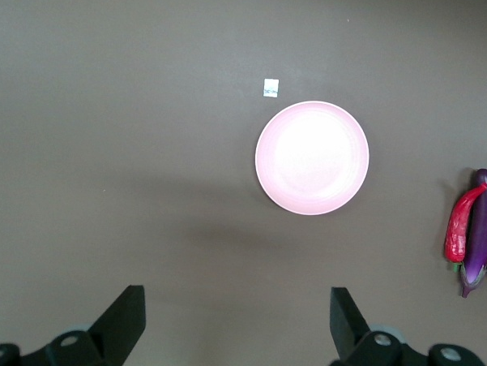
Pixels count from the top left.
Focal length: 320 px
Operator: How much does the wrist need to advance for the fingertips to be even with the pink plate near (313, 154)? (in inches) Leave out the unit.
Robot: 15.9
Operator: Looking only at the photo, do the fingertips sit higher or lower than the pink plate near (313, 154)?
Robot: lower
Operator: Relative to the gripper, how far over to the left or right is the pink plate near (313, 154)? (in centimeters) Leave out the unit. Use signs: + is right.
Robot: 10.7
